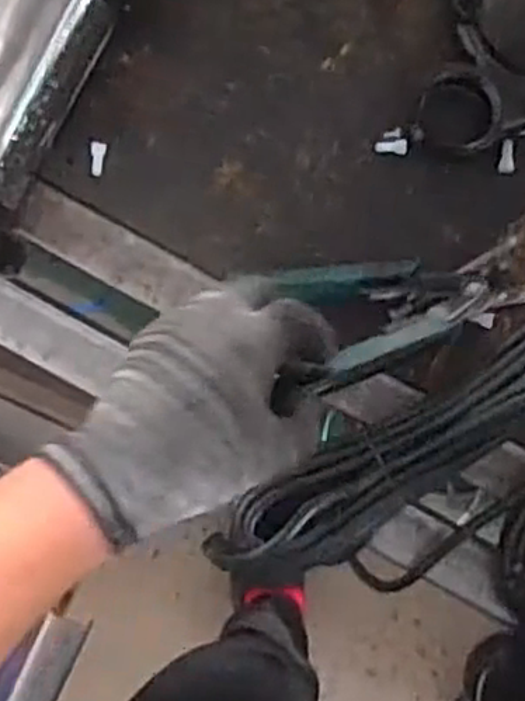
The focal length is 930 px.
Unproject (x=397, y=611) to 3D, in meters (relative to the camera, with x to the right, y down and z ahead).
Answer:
(0.201, 0.383, 1.400)

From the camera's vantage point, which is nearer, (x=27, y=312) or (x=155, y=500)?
(x=155, y=500)

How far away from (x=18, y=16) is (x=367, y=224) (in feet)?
0.79

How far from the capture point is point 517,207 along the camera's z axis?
0.59 m

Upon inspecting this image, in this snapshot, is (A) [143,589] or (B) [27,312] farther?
(A) [143,589]

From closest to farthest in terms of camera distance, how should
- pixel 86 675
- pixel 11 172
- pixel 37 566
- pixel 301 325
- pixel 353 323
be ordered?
pixel 37 566 < pixel 301 325 < pixel 11 172 < pixel 353 323 < pixel 86 675

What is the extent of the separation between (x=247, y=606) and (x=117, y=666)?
7.82 inches

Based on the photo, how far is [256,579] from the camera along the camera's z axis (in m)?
1.31

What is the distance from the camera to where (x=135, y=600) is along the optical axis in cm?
133.4

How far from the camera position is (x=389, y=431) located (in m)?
0.55

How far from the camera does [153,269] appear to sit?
597mm

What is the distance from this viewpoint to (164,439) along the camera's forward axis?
0.44 meters

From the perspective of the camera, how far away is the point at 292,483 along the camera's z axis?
0.56m

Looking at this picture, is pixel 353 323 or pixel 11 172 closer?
pixel 11 172

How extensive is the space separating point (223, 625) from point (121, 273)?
855 millimetres

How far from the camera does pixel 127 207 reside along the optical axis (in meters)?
0.60

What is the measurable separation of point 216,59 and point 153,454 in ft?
0.94

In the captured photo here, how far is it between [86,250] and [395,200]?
200 mm

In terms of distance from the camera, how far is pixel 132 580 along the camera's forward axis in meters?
1.34

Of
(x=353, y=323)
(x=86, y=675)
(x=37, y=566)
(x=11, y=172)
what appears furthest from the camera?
(x=86, y=675)

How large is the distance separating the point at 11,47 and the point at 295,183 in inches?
7.40

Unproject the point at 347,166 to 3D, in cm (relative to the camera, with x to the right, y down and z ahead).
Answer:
(5.5, -11.8, 58.9)

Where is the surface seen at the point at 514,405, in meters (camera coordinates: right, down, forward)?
(0.145, 0.031, 0.534)
